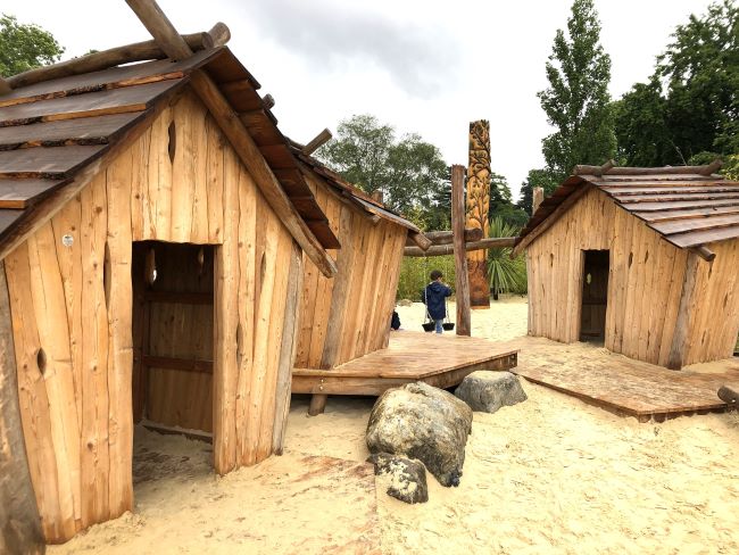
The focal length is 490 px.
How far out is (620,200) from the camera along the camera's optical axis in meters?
7.81

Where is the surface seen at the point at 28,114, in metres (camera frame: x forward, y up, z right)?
(3.28, 1.09, -2.28)

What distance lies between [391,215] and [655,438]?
160 inches

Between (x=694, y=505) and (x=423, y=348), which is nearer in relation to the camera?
(x=694, y=505)

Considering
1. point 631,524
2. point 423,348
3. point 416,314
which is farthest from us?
point 416,314

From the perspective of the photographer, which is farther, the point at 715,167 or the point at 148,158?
the point at 715,167

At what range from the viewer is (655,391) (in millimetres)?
6293

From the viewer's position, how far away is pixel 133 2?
278cm

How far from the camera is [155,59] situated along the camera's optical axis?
354 centimetres

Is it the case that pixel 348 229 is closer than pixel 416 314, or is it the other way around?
pixel 348 229

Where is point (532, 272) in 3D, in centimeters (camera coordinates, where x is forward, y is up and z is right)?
(1046, 11, 349)

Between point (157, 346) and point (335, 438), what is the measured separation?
2.14 m

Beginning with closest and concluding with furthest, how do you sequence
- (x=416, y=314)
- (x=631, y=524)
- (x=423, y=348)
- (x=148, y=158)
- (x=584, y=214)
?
(x=148, y=158), (x=631, y=524), (x=423, y=348), (x=584, y=214), (x=416, y=314)

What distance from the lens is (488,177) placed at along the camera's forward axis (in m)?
15.3

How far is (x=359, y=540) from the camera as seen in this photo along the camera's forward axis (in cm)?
323

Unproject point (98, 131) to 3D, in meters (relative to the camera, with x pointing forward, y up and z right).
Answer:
(2.64, 0.79, -1.46)

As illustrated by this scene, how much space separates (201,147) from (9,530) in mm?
2518

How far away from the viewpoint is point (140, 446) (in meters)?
4.81

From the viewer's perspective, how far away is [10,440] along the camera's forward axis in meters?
2.46

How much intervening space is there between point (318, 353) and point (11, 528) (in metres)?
3.73

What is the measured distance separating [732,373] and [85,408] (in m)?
8.39

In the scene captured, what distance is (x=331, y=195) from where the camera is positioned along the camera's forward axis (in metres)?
5.82

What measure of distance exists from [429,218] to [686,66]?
47.9 feet
